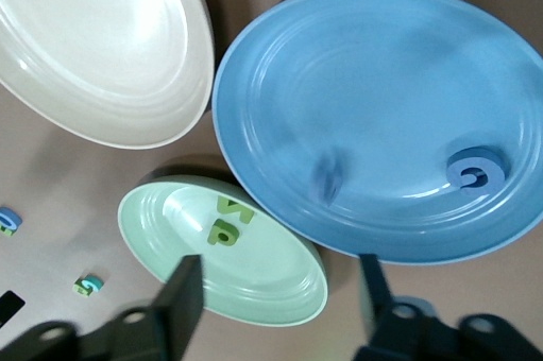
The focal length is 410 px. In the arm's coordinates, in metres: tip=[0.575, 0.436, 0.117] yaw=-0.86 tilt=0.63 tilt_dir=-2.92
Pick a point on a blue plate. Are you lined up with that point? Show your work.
Blue plate: pixel (353, 91)
Spot straight below the gripper: (346, 113)
Offset right in the image ~ 0.003 m
Offset up in the image ~ 0.016 m
Image right, in the arm's axes = (cos(yaw), sin(yaw)) = (cos(-0.86), sin(-0.86)) = (0.652, -0.758)
Image up, in the arm's axes = (-sin(yaw), cos(yaw)) = (0.758, 0.652)
Move = offset right * image right + offset up * image up = 0.003 * (0.652, -0.758) + 0.016 * (0.758, 0.652) = (0.014, 0.008) m
Target = tip + move = (0.575, 0.436) + (0.014, 0.008) = (0.589, 0.444) m
Length of the move = sqrt(0.014**2 + 0.008**2) = 0.016 m
Lined up (within 0.02 m)? 0.016 < 0.02, so yes
